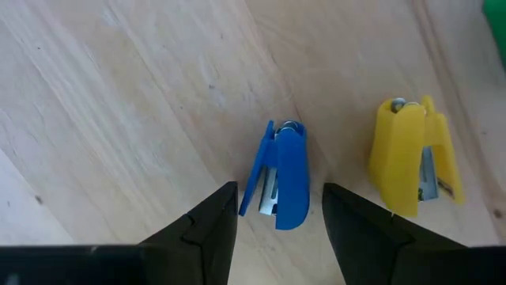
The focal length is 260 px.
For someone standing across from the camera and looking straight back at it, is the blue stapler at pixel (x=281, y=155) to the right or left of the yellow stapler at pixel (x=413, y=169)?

right

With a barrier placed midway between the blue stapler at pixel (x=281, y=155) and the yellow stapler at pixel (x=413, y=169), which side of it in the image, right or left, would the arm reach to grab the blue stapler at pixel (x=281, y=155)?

left

